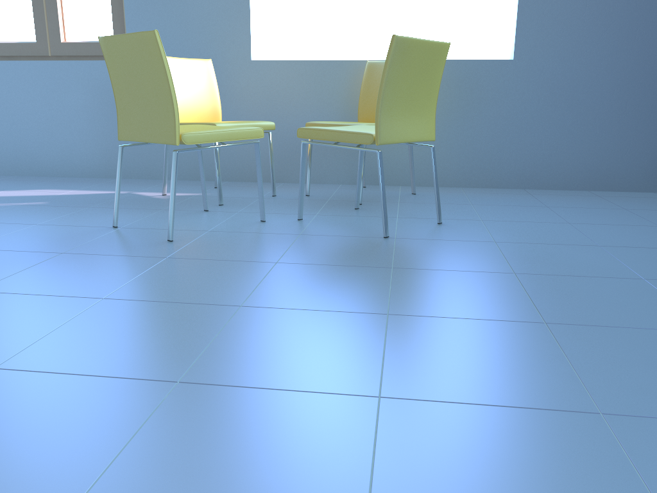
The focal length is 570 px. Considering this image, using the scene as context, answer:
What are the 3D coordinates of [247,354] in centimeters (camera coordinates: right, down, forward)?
(-16, 21, 111)

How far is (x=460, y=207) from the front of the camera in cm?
270

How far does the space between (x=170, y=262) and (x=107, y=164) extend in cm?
213

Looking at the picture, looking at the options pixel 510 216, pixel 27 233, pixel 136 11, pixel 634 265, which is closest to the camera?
pixel 634 265

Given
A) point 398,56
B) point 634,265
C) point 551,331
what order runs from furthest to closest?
point 398,56
point 634,265
point 551,331

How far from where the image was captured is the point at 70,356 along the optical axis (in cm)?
109

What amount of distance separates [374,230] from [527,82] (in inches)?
61.8

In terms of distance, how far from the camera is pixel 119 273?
1627 mm

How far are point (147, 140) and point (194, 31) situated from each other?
5.17 ft

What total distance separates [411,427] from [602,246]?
1415mm

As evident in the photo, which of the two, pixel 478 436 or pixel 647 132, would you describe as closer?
pixel 478 436

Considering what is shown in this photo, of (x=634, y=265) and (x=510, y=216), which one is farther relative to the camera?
(x=510, y=216)

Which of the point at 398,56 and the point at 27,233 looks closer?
the point at 398,56

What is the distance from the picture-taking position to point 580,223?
236 centimetres

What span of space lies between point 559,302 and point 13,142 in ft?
11.5

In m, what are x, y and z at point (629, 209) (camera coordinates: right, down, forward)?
(1.41, -0.17, 2.67)

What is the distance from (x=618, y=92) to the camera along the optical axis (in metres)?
3.09

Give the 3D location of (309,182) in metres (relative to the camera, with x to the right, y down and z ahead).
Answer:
(-0.10, -0.33, 2.96)

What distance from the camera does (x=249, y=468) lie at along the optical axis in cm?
77

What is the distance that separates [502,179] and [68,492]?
9.75 feet

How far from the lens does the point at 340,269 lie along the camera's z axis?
1674mm

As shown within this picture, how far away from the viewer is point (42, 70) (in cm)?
350

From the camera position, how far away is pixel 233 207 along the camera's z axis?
2645 mm
